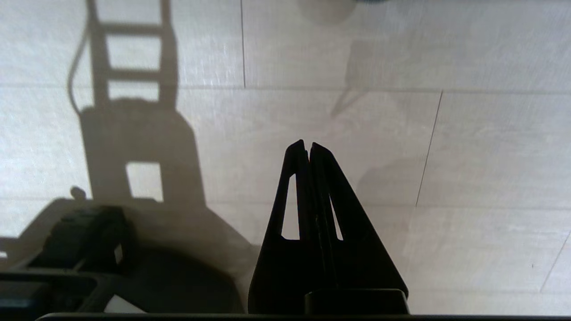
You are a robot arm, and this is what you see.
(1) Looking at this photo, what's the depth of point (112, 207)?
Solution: Around 498 mm.
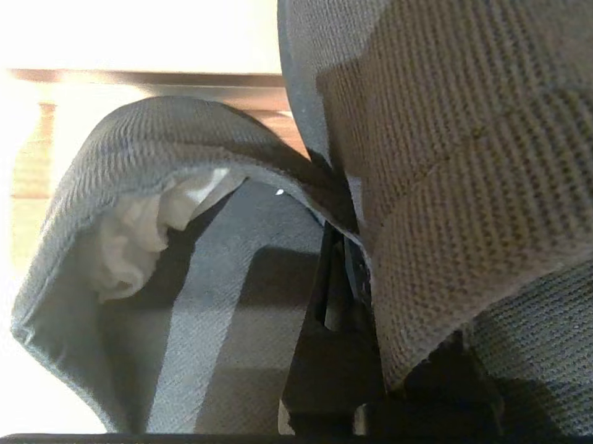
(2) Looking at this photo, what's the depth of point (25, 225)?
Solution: Around 252 mm.
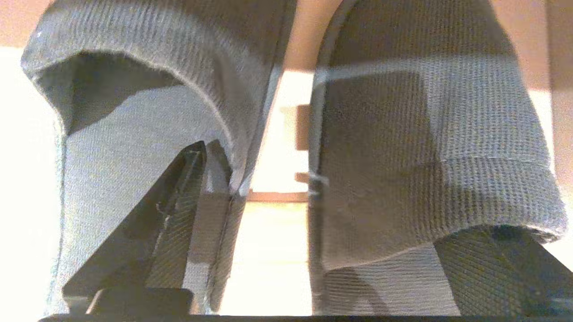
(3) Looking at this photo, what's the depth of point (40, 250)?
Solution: Around 199 mm.
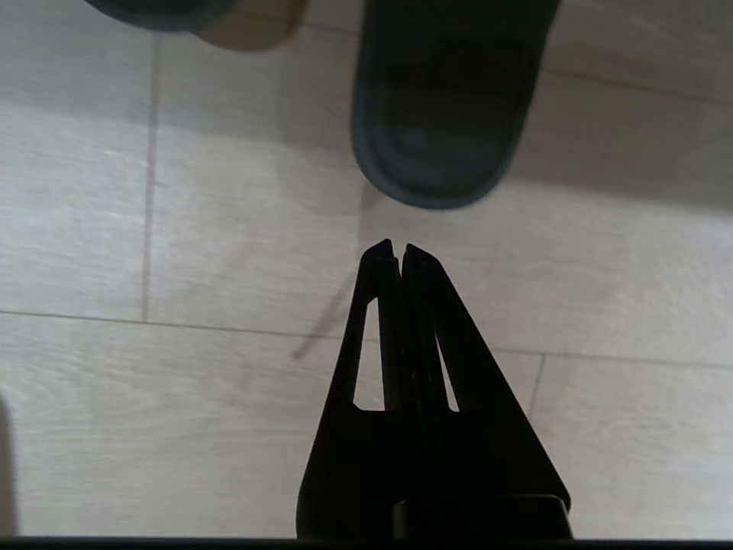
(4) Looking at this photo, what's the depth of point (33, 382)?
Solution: Around 318 mm.
